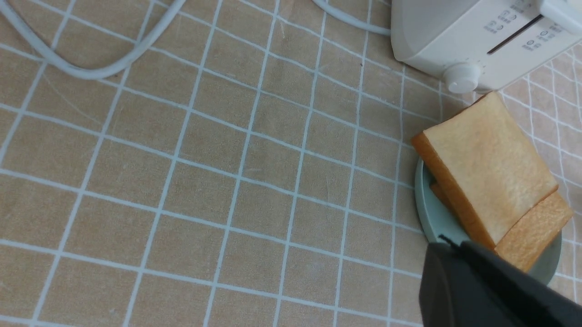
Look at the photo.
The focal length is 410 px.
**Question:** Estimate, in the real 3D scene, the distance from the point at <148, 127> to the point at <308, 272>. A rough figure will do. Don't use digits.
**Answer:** Sixteen centimetres

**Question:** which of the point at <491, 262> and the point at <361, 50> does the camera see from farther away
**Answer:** The point at <361, 50>

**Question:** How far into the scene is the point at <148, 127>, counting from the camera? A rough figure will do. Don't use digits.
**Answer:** Thirty centimetres

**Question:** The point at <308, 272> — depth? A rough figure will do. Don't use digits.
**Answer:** Thirty-two centimetres

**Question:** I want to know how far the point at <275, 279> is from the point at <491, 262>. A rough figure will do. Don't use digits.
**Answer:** Twenty-three centimetres

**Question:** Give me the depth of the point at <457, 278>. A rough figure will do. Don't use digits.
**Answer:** Nine centimetres

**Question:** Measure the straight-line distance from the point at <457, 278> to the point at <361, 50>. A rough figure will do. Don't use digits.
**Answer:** Thirty-six centimetres

